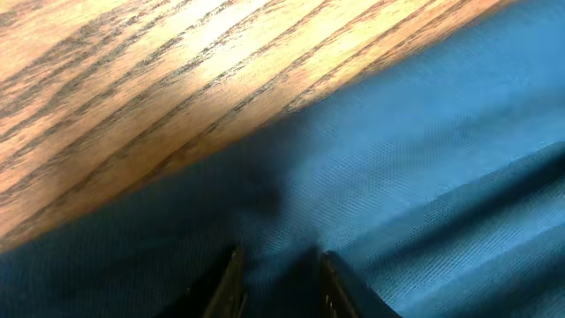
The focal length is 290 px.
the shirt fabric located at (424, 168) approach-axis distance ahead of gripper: 1.8cm.
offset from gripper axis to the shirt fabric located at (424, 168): Right: 5.0cm and up: 2.5cm.
